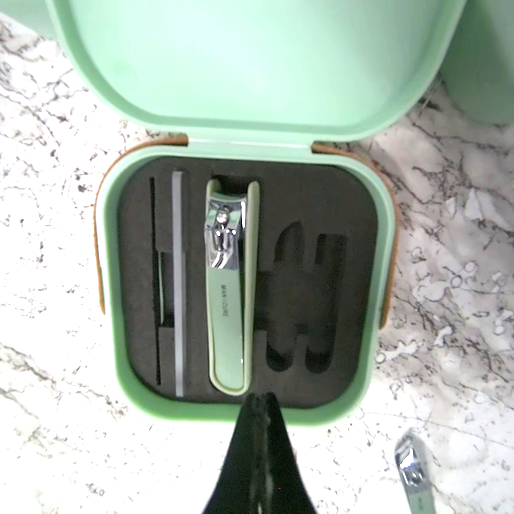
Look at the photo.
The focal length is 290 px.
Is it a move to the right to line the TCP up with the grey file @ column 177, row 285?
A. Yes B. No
B. No
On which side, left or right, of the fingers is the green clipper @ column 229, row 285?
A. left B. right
A. left
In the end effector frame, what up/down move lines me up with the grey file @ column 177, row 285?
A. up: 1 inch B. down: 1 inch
A. up: 1 inch
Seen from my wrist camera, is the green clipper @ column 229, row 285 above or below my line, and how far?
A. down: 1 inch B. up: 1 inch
B. up: 1 inch
